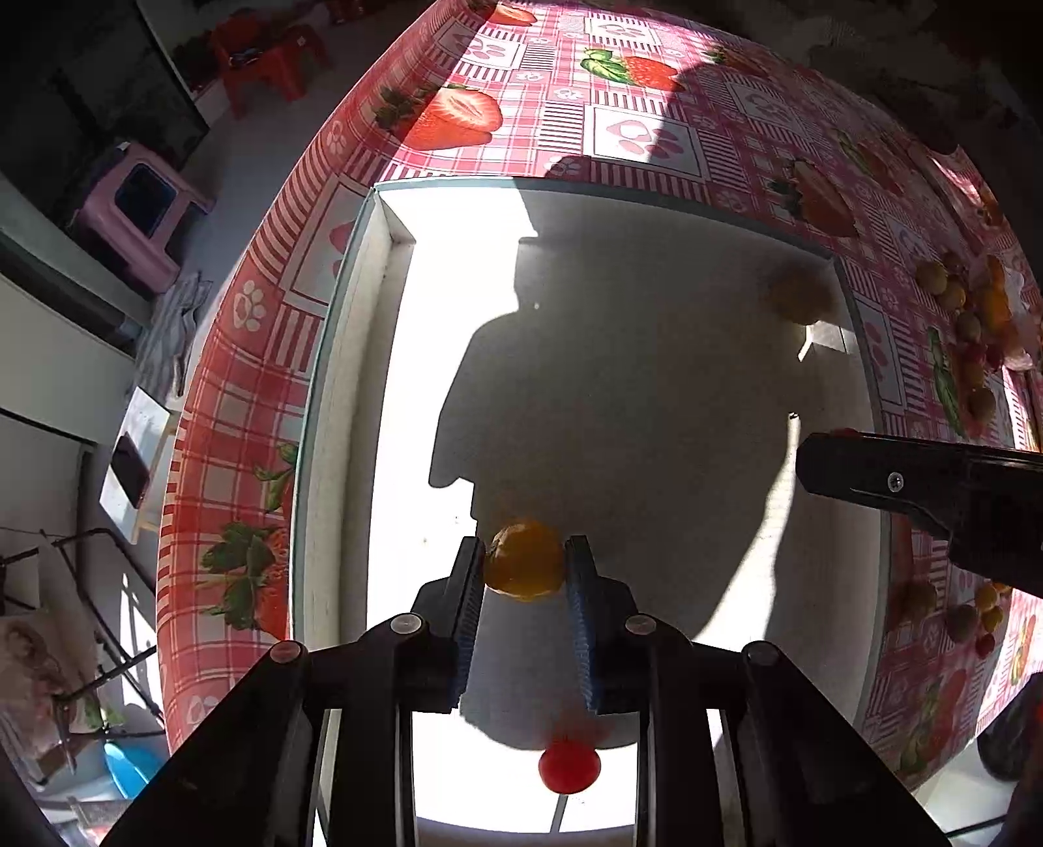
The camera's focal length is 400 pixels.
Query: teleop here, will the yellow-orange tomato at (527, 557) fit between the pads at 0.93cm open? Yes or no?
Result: no
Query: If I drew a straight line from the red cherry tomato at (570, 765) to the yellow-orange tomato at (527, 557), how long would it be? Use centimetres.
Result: 7.8
